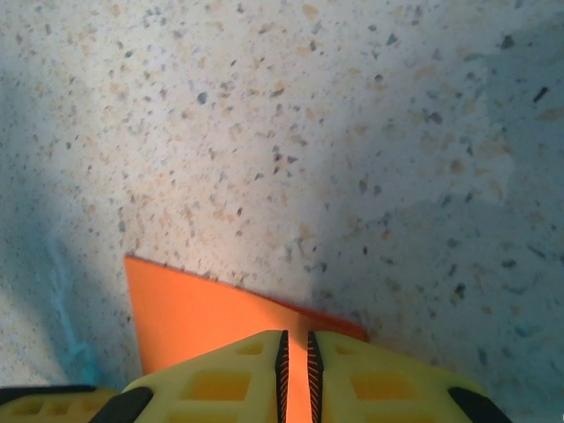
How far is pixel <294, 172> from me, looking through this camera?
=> 8.9 centimeters from the camera.
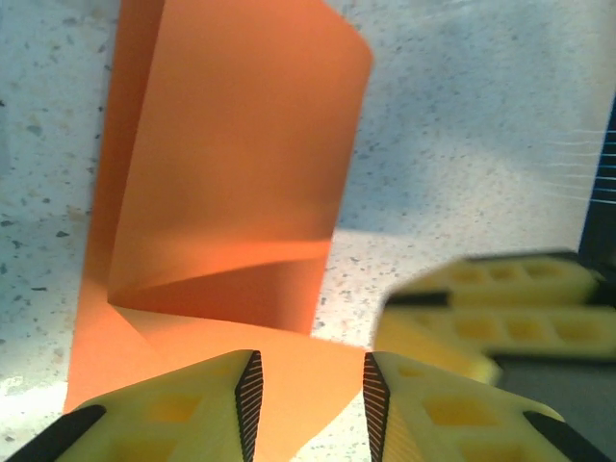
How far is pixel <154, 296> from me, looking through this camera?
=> 11.8 centimeters from the camera.
